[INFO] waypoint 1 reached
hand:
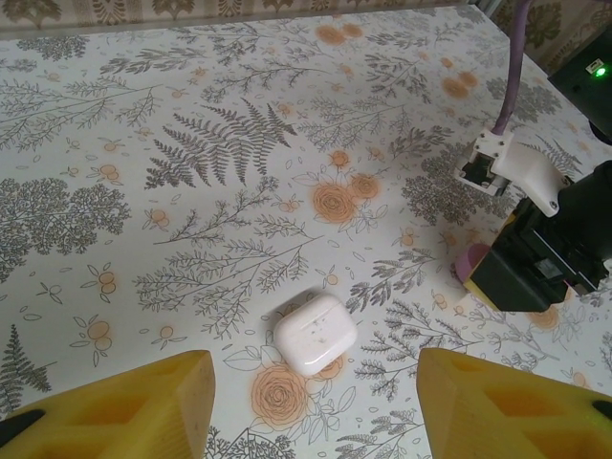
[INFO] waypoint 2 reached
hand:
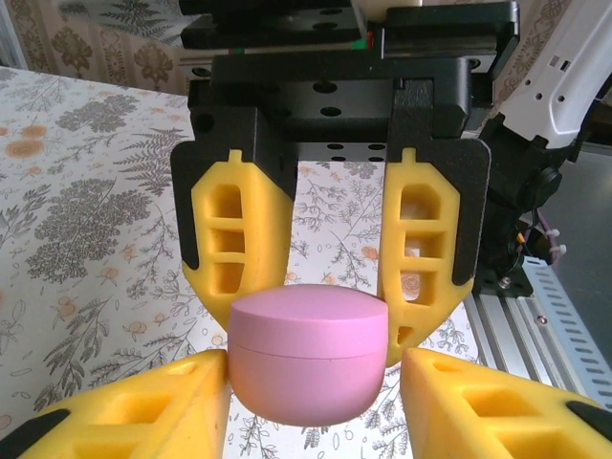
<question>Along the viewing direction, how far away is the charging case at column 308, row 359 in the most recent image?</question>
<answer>By my estimate, the charging case at column 308, row 359 in the most recent image is 76 mm from the camera.</answer>
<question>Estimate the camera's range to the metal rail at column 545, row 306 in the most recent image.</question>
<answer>Measured from the camera, the metal rail at column 545, row 306 in the most recent image is 402 mm away.</answer>
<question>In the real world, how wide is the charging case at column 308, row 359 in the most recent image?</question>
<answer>In reality, the charging case at column 308, row 359 in the most recent image is 36 mm wide.</answer>
